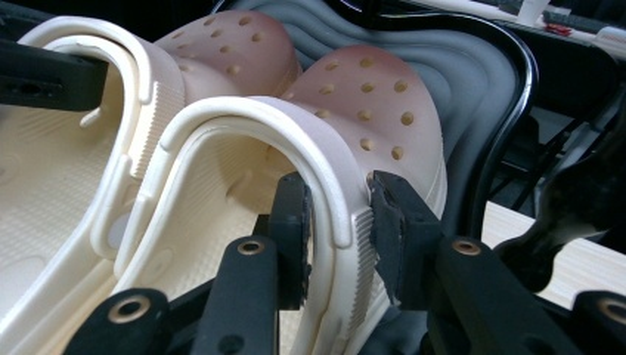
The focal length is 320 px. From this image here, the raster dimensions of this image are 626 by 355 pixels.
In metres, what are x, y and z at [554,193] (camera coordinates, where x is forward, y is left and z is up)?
(0.081, -0.062, -0.004)

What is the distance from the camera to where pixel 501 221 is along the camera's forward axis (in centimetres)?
42.0

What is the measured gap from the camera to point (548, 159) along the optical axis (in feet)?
3.33

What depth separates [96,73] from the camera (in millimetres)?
115

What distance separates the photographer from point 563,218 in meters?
0.08

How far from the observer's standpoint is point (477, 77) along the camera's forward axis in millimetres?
245

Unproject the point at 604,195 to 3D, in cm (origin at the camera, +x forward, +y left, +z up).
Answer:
(7.2, -6.6, -0.4)

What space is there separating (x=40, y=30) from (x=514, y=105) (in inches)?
10.73

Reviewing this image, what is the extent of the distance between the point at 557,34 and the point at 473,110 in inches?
39.17

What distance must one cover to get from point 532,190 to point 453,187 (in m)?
1.03

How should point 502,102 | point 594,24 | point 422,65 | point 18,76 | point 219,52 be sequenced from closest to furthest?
1. point 18,76
2. point 219,52
3. point 502,102
4. point 422,65
5. point 594,24

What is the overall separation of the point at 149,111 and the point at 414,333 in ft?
0.54

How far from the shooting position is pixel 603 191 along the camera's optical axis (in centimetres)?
7.2

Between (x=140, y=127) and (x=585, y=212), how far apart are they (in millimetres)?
125

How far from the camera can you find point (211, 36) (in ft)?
0.63

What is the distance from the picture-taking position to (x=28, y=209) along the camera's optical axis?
0.16 metres

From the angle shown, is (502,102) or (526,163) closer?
(502,102)

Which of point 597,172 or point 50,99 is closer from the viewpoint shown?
point 597,172

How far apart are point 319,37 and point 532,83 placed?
0.17m

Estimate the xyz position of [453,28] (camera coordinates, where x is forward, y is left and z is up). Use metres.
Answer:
(0.265, -0.118, 0.124)

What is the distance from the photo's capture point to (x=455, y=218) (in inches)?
8.18

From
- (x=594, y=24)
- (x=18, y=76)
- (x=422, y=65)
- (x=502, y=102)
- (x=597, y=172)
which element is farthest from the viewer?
(x=594, y=24)

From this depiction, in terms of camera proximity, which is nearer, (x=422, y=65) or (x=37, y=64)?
(x=37, y=64)
